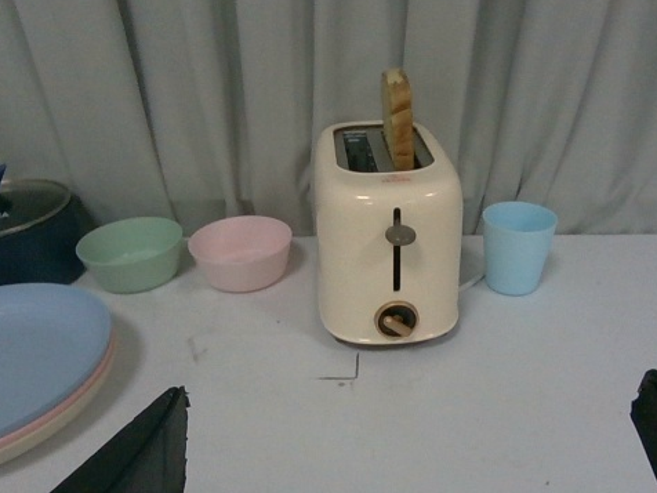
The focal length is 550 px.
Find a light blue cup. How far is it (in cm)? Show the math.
Position in the image: (507, 247)
Edge pixels: (520, 202), (520, 294)
Span in the image = 294 - 202 = 92 px
Actual span ~ 10.3 cm
Depth = focal length * actual span / span in the image = 550 * 10.3 / 92 = 61.6 cm
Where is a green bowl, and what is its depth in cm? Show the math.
Position in the image: (127, 247)
Edge pixels: (77, 254), (180, 254)
Span in the image = 180 - 77 = 103 px
Actual span ~ 11.5 cm
Depth = focal length * actual span / span in the image = 550 * 11.5 / 103 = 61.4 cm
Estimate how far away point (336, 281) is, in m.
0.486
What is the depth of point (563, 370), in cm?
49.3
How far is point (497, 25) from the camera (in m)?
0.569
